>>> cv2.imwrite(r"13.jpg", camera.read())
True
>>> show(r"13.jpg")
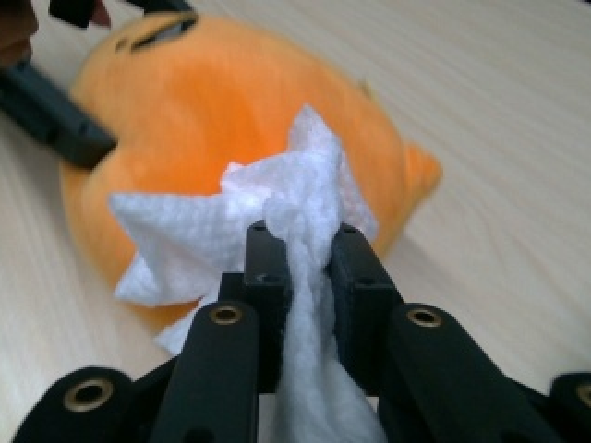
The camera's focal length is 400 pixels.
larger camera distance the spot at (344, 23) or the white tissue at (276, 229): The spot at (344, 23)
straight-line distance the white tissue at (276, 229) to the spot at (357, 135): 5.7 centimetres
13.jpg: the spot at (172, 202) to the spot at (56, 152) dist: 6.7 centimetres
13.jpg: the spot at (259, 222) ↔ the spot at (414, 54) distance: 28.7 centimetres
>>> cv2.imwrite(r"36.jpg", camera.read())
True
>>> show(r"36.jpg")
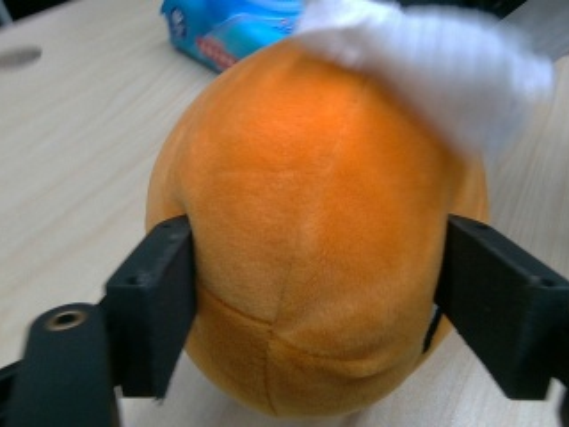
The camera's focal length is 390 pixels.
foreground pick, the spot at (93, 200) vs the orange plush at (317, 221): The orange plush at (317, 221)
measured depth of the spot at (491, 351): 7.6 centimetres
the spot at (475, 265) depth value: 8.2 centimetres
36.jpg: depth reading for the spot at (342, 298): 7.8 centimetres
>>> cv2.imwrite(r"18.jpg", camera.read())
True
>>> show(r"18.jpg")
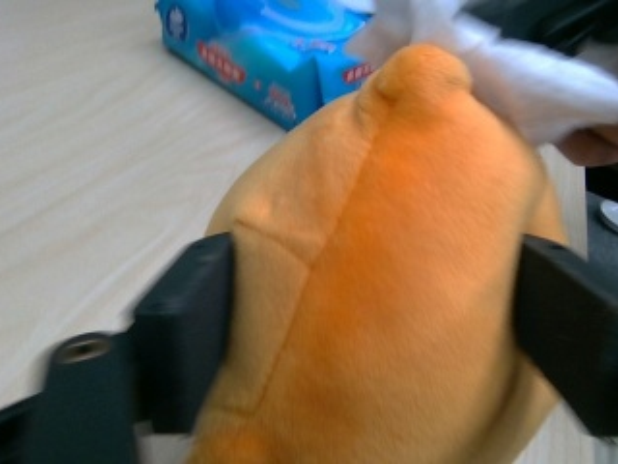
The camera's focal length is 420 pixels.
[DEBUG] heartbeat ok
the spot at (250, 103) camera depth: 33.1 centimetres
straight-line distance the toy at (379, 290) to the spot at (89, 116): 27.9 centimetres
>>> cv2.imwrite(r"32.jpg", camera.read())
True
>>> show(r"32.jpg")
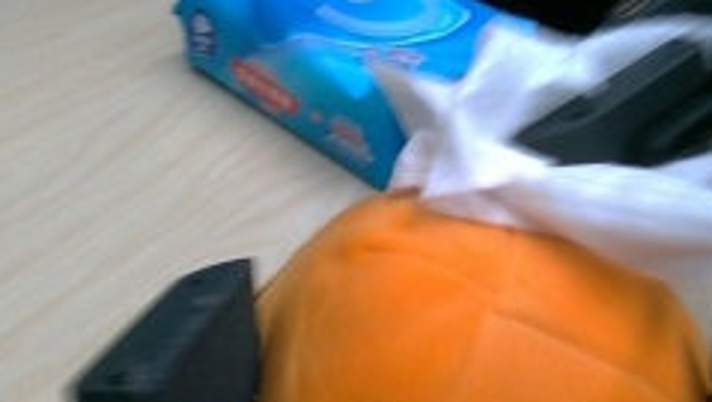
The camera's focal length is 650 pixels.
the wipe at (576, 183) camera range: 10.0 centimetres
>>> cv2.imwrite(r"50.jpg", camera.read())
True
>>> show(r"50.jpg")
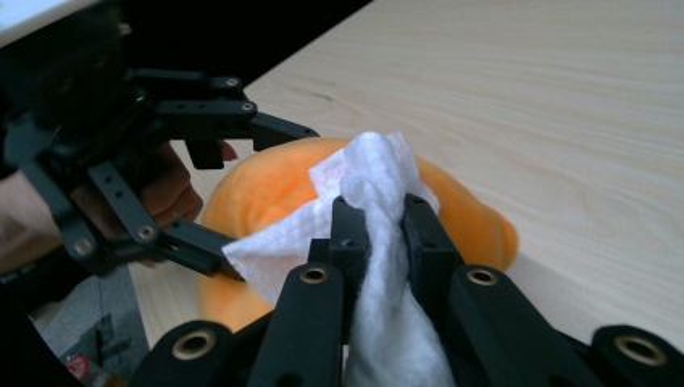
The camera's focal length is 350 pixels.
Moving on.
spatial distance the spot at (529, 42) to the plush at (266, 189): 31.7 centimetres
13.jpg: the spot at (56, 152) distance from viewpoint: 13.5 centimetres
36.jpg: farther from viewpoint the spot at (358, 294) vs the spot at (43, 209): The spot at (43, 209)
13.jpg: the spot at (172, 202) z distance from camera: 10.1 centimetres
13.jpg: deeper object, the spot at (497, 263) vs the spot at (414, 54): The spot at (414, 54)
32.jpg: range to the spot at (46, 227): 30.5 centimetres
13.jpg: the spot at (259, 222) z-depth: 10.2 centimetres
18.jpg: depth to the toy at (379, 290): 9.1 centimetres
